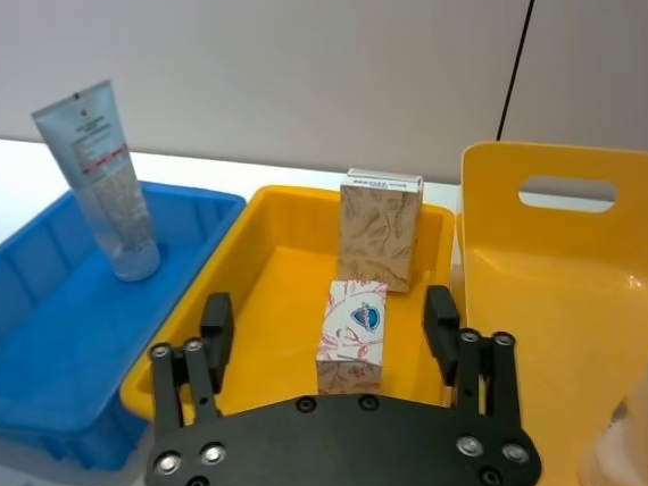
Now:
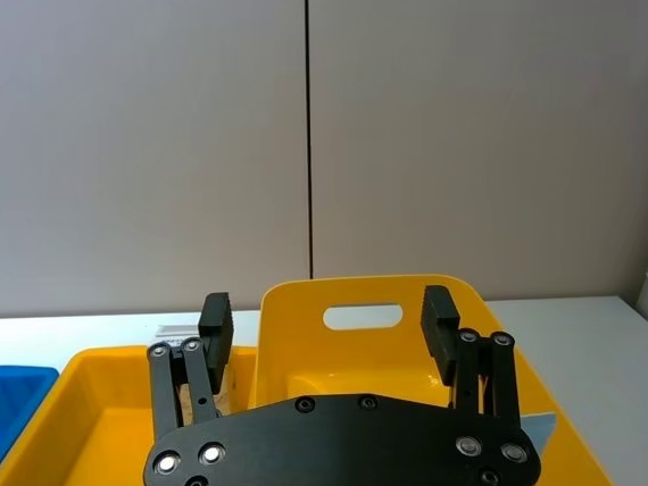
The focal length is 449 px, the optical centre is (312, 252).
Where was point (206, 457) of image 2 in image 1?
on the gripper
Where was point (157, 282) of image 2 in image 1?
[328, 138]
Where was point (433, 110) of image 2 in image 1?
out of view
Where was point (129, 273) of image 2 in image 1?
[303, 125]
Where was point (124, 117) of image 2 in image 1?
out of view
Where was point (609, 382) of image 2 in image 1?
out of view
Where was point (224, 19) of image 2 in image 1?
out of view
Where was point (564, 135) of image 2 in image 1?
out of view
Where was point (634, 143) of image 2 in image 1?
out of view
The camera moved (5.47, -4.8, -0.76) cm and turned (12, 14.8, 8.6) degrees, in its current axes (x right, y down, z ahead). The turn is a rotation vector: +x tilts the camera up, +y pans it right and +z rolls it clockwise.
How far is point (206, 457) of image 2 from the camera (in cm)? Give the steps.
In image 1: it moves with the camera, so can't triangulate
Estimated depth ~ 10.9 cm
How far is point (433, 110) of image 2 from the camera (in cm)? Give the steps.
In image 1: out of view, so can't triangulate
Estimated depth ~ 42.4 cm
